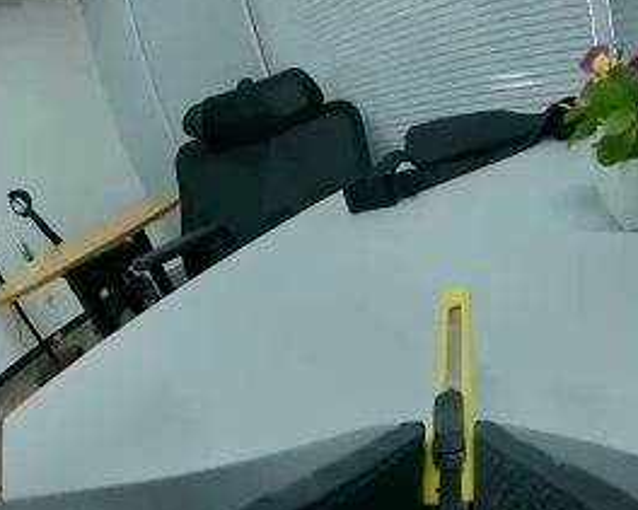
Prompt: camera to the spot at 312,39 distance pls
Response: 106.6 cm

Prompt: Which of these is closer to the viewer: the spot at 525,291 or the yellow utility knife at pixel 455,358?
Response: The yellow utility knife at pixel 455,358

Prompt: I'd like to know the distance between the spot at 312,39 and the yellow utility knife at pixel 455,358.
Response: 117.8 cm

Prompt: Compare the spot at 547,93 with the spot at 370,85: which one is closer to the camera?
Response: The spot at 547,93

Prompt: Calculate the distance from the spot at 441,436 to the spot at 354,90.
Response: 109.6 cm

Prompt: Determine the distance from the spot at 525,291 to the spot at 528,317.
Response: 3.1 cm

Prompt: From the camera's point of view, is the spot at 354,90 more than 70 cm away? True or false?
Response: True

